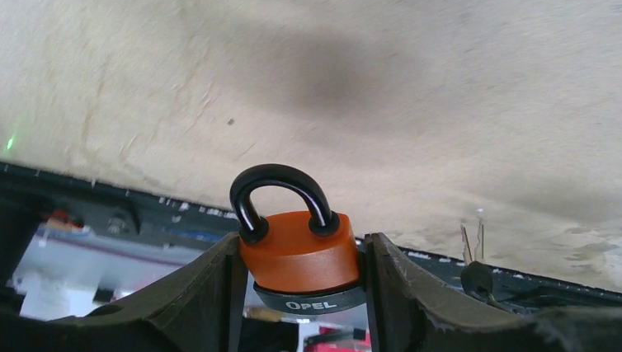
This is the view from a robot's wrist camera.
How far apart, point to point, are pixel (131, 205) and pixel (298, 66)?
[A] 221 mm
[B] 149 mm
A
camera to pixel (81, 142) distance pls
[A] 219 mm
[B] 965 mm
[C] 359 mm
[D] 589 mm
A
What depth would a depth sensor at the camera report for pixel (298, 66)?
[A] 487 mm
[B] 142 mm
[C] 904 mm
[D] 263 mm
B
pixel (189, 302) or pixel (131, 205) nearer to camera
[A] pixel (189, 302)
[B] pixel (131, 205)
A
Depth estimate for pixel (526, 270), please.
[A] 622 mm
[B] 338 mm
B
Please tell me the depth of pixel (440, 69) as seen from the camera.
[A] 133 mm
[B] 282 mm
A
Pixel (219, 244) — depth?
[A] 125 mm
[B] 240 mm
A
